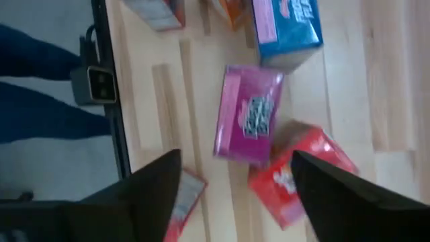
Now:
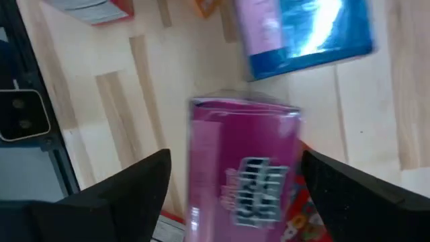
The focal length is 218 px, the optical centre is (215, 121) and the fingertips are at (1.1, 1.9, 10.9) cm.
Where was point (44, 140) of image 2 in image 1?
[110, 108]
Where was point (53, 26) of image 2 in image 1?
[128, 30]
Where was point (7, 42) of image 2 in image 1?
[96, 39]
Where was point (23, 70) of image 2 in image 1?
[103, 58]
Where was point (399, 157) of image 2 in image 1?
[372, 142]
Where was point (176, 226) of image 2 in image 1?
[197, 180]
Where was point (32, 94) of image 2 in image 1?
[109, 74]
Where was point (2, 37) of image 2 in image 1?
[93, 34]
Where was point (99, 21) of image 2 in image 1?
[161, 27]
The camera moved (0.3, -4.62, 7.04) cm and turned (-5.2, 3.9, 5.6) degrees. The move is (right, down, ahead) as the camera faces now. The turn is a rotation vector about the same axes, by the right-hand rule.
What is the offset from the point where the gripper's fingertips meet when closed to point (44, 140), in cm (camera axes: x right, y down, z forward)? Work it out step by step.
Same point in image 1: (110, 108)
Lens distortion: small
Without the rotation = (110, 108) rotated by (5.2, -3.9, -5.6) degrees = (88, 99)
Disparity in x = 88 - 44 = 44 px
Pixels from centre = 88 - 215 = -127 px
Depth = (focal length * move right - pixels from centre * move ahead) / disparity = (218 * 0.3 - (-127) * 7.04) / 44 = (65.4 - (-894.08)) / 44 = 959.48 / 44 = 21.8 cm
Right of the camera: about -17.3 cm
Down from the camera: about 1.9 cm
From the fingertips = (right, down, depth) - fingertips = (-17.3, 1.9, 21.8) - (1.1, 1.9, 10.9) = (-18.4, 0.0, 10.9) cm
If I closed now, would that point be between the fingertips? no
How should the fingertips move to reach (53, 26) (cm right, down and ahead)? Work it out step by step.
Same point in image 1: (128, 30)
Lens distortion: small
Without the rotation = (128, 30) rotated by (5.2, -3.9, -5.6) degrees = (96, 13)
Disparity in x = 96 - 53 = 43 px
Pixels from centre = 96 - 215 = -119 px
Depth = (focal length * move right - pixels from centre * move ahead) / disparity = (218 * 0.3 - (-119) * 7.04) / 43 = (65.4 - (-837.76)) / 43 = 903.16 / 43 = 21.0 cm
Right of the camera: about -15.9 cm
Down from the camera: about -9.3 cm
From the fingertips = (right, down, depth) - fingertips = (-15.9, -9.3, 21.0) - (1.1, 1.9, 10.9) = (-17.0, -11.2, 10.1) cm
If I closed now, would that point be between the fingertips? no
